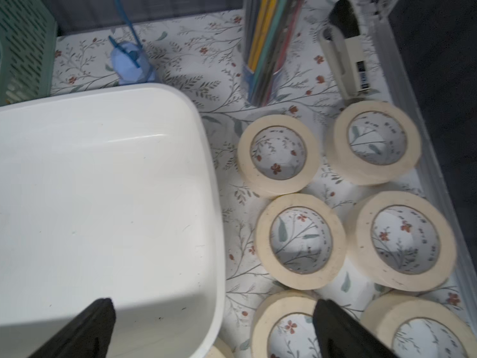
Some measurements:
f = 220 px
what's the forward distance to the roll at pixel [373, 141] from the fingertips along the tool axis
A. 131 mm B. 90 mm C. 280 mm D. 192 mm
C.

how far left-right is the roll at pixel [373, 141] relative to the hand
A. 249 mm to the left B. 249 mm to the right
B.

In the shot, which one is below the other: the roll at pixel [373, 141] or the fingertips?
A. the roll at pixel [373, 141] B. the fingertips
B.

